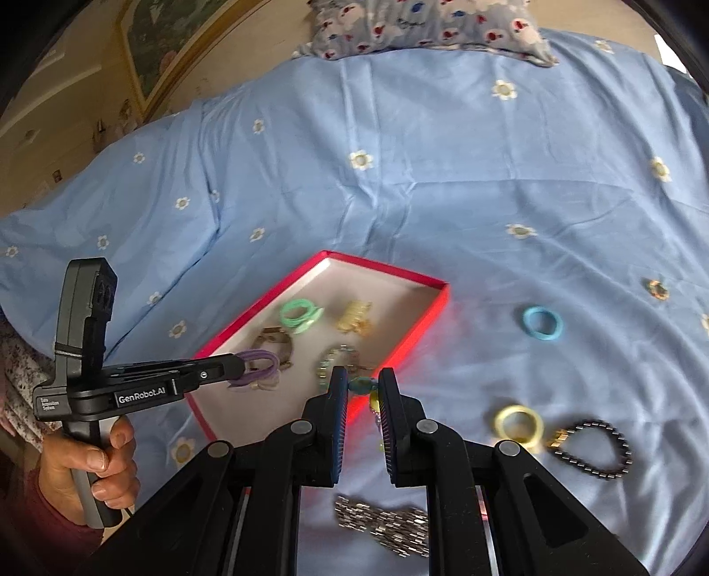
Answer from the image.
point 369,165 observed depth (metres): 0.483
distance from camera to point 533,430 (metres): 0.163
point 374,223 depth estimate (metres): 0.497
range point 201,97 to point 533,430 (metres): 1.426
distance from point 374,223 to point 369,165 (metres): 0.118
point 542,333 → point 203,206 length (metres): 0.916
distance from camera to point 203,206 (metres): 0.730
